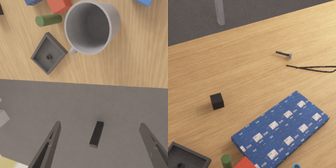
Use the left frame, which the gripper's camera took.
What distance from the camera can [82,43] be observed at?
9.52 inches

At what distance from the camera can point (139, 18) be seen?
24.6cm

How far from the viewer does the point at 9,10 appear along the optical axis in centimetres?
35.0

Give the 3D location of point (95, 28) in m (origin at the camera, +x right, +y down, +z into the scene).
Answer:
(0.027, -0.131, 0.284)

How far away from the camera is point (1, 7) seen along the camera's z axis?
1.152 ft

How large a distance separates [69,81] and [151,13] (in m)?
0.28

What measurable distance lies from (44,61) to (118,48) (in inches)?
9.22

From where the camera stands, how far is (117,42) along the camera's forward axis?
285 mm

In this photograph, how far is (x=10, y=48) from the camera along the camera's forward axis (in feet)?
1.39

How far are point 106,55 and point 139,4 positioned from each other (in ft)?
0.41

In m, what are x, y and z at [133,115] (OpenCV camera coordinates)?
(0.653, 0.414, 1.558)

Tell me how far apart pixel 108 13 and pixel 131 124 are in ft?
5.69

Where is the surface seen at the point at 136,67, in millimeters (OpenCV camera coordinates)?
(132, -41, 299)

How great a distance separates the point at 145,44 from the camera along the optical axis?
265 millimetres

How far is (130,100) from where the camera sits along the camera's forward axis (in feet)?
4.78

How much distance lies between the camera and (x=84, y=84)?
1586 millimetres

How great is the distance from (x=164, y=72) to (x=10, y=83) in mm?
2400
